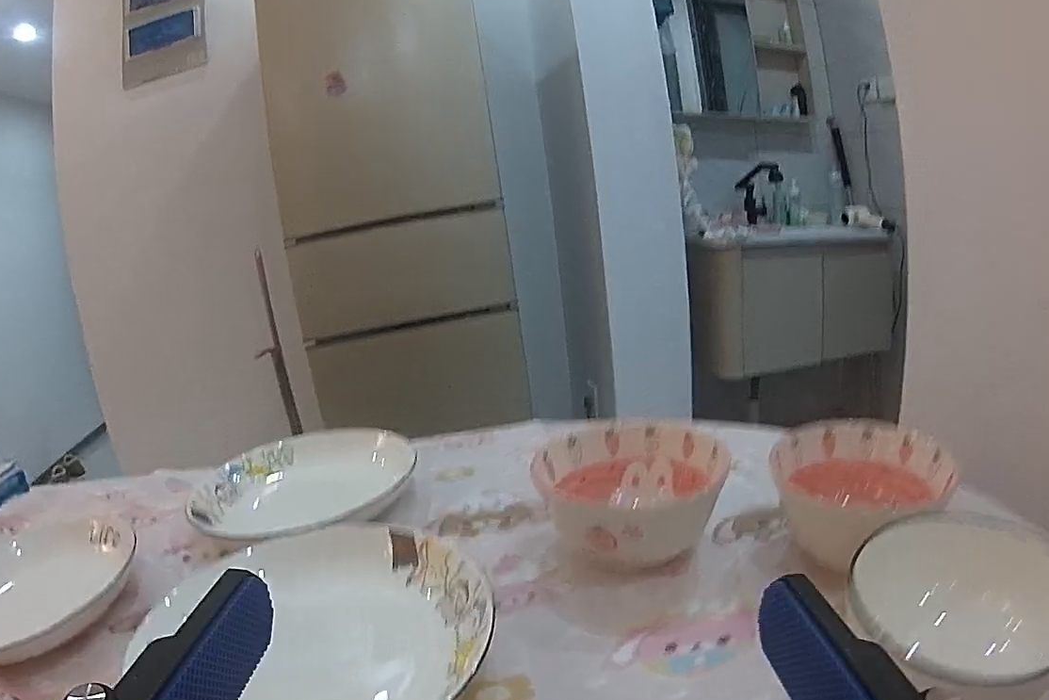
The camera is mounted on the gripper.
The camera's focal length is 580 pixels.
Ignoring the half of the frame that the white plate @ (307, 482) is missing from, which half remains to look at, right or left?
=> Left
Measuring x from the photo's centre, increasing to the right, is the white plate @ (307, 482)'s horizontal error positive or negative?
=> Negative
